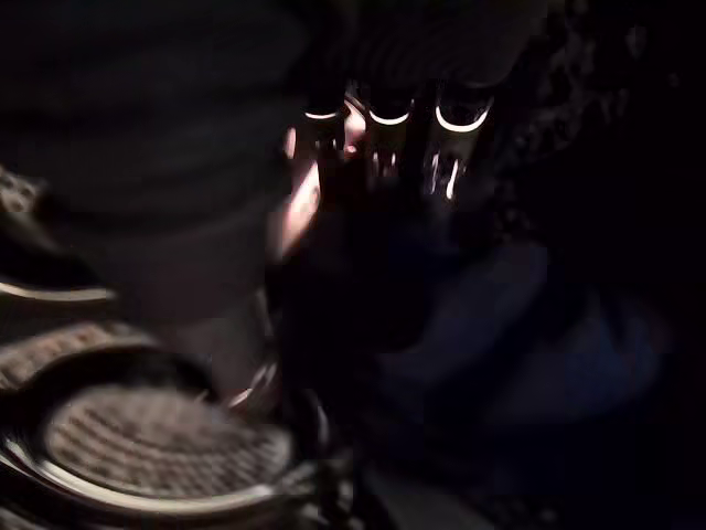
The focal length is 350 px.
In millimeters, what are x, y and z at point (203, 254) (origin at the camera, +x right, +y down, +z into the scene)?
(-24, -5, 64)

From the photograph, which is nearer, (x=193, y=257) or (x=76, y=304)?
(x=193, y=257)

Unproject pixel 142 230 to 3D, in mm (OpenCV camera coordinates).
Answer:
(-31, -8, 56)

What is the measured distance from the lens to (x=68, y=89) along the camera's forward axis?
39mm

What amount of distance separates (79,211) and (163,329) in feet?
0.10

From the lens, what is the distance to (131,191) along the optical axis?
0.05 meters

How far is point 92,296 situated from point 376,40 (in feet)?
0.38

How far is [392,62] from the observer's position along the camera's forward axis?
0.07 metres

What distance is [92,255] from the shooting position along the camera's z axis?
6.1cm

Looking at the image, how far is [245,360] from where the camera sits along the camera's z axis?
0.300 feet

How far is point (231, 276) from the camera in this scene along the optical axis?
0.236 feet

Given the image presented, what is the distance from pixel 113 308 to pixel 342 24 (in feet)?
0.38

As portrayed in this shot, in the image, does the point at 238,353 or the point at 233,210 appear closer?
the point at 233,210

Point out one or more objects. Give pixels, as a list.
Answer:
- dark blue garment (528, 331)

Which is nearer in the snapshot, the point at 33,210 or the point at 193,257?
the point at 193,257

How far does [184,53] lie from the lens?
41 millimetres

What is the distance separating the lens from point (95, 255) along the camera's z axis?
60 mm
